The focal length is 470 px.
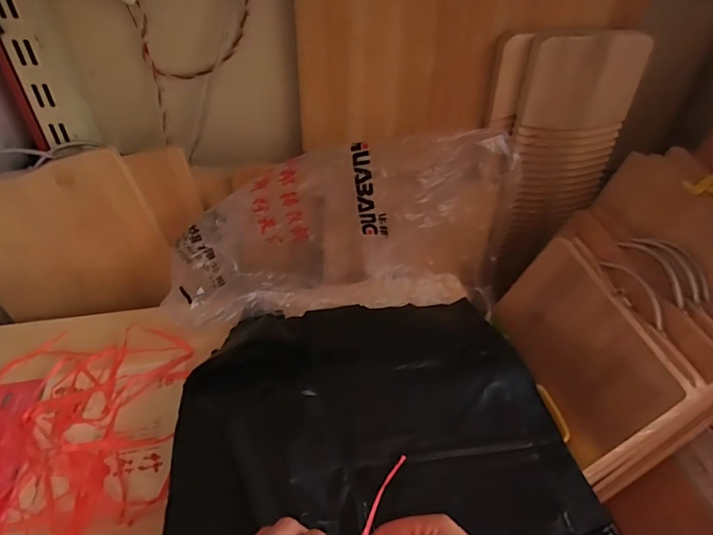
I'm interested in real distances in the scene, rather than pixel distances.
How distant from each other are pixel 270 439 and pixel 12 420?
0.320 metres

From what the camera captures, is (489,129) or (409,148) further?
(489,129)

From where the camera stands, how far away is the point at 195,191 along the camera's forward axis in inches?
25.67

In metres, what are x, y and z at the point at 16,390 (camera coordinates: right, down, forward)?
(-0.397, 0.143, 0.548)

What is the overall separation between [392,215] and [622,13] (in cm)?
40.5

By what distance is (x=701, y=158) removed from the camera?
0.599 meters

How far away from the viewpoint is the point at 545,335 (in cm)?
62.6

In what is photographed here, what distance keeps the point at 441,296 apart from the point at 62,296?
568 mm

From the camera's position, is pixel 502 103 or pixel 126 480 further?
pixel 502 103

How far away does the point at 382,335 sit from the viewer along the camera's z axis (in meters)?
0.534

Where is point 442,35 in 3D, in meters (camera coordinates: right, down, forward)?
(0.112, -0.302, 0.609)

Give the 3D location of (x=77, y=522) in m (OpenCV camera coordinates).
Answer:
(-0.263, 0.240, 0.442)

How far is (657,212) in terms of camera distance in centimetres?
58.1

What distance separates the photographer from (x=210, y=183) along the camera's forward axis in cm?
70.2

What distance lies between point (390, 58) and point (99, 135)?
1.371ft

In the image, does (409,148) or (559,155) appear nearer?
(409,148)

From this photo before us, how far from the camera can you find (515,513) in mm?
403

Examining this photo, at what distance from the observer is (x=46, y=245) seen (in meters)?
0.646

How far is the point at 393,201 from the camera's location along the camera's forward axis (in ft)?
1.891

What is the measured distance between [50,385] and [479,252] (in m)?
0.569

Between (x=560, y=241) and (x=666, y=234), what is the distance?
0.118 m

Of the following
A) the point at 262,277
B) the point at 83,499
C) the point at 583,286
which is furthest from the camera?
the point at 262,277

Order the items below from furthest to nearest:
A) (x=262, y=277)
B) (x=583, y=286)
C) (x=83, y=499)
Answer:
1. (x=262, y=277)
2. (x=583, y=286)
3. (x=83, y=499)
